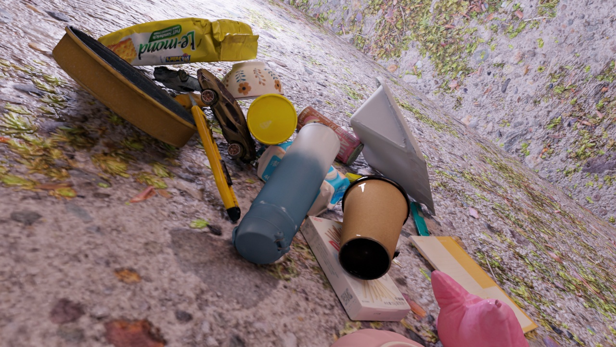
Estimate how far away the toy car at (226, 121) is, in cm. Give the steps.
Edge pixels: (202, 68), (249, 163)
True span across the line of sight ~ 15.9 cm
Span in the image = sqrt((249 - 202)**2 + (163 - 68)**2) = 106 px
Focal length ~ 440 px
Depth = focal length * true span / span in the image = 440 * 15.9 / 106 = 66.0 cm
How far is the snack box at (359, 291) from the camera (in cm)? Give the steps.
Edge pixels: (316, 216), (384, 321)
True span across the line of sight ~ 16.0 cm
Span in the image = sqrt((384 - 316)**2 + (321 - 216)**2) = 125 px
Depth = focal length * true span / span in the image = 440 * 16.0 / 125 = 56.3 cm
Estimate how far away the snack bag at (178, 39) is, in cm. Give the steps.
Edge pixels: (102, 44), (258, 36)
True span across the line of sight ~ 25.9 cm
Span in the image = sqrt((258 - 102)**2 + (44 - 36)**2) = 156 px
Depth = focal length * true span / span in the image = 440 * 25.9 / 156 = 73.1 cm
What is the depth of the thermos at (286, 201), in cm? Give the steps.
Edge pixels: (332, 130), (247, 260)
True span across the line of sight ~ 19.3 cm
Span in the image = sqrt((332 - 247)**2 + (260 - 130)**2) = 155 px
Depth = focal length * true span / span in the image = 440 * 19.3 / 155 = 54.8 cm
